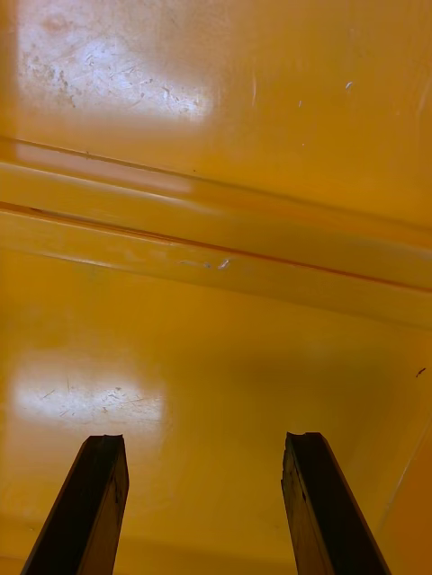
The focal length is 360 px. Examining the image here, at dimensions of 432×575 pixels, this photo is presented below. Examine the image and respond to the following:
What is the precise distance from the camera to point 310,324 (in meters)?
0.21

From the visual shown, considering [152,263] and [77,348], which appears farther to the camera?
[77,348]

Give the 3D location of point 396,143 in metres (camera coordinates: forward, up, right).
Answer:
(0.177, 0.069, 0.096)

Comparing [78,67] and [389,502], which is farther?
[389,502]

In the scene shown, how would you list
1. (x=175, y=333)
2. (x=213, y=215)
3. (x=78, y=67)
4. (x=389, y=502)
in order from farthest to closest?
1. (x=389, y=502)
2. (x=175, y=333)
3. (x=78, y=67)
4. (x=213, y=215)

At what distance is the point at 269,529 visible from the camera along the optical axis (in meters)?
0.26

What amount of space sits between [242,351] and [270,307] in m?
0.03

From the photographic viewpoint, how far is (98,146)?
18.2 centimetres

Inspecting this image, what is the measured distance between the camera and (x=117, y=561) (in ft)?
0.89

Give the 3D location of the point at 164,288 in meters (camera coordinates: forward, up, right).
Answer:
(0.204, -0.006, -0.025)

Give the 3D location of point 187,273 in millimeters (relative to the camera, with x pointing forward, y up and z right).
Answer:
(134, 2, -7)

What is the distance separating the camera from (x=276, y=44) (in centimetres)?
16.6

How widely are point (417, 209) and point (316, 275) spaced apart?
96mm

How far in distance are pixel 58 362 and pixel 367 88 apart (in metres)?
0.23

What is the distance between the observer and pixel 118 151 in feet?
0.60

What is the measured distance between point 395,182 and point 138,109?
0.451 ft

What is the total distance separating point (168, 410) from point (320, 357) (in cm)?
10.2

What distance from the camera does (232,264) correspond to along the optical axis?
0.434ft

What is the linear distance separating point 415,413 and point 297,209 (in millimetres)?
154

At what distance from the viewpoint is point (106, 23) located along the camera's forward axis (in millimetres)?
166

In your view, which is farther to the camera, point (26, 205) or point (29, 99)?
point (29, 99)

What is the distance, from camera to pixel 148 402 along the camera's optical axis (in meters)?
0.23

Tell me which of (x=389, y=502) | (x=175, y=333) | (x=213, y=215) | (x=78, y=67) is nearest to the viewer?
(x=213, y=215)
